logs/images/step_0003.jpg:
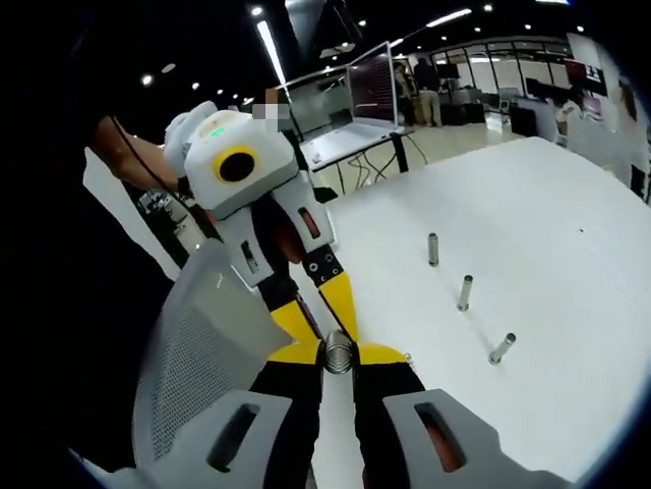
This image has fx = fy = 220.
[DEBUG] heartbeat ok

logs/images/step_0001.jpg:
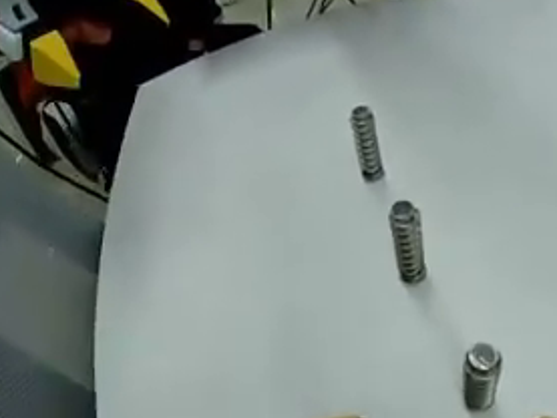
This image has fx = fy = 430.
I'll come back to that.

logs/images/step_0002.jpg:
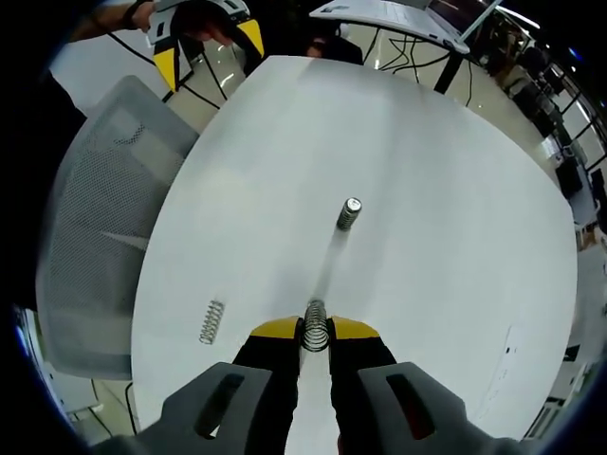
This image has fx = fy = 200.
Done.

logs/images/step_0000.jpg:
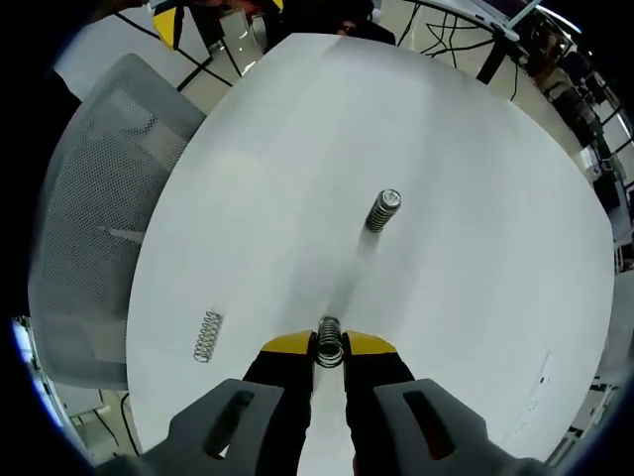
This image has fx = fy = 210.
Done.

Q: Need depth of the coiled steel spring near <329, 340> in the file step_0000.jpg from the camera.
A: 11.0 centimeters.
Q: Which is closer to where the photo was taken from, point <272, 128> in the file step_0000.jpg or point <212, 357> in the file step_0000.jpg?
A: Should be point <212, 357> in the file step_0000.jpg.
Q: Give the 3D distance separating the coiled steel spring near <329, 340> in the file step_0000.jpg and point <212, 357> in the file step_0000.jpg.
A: It comes to 12.7 centimeters.
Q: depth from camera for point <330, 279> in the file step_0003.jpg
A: Point <330, 279> in the file step_0003.jpg sits about 13.5 centimeters away.
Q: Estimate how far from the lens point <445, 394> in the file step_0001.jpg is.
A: It's about 18.4 centimeters away.
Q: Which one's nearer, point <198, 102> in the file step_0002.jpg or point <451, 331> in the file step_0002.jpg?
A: Point <451, 331> in the file step_0002.jpg is closer.
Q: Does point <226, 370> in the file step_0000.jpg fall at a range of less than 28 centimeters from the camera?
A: Yep.
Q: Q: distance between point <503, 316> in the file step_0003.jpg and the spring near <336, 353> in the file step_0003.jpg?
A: Best guess: 23.8 centimeters.
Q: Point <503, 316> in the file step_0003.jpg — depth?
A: 20.3 centimeters, roughly.
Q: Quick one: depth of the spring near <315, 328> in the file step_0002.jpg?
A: Around 10.8 centimeters.
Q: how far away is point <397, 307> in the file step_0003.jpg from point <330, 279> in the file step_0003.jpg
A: I get 18.3 centimeters.
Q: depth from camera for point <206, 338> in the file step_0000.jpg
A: Close to 15.6 centimeters.
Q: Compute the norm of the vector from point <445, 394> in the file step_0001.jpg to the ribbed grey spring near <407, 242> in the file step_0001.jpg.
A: 8.1 centimeters or so.
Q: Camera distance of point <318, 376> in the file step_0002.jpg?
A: Roughly 17.1 centimeters from the viewpoint.
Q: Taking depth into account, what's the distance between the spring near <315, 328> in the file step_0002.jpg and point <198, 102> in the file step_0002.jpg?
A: About 196.9 centimeters apart.
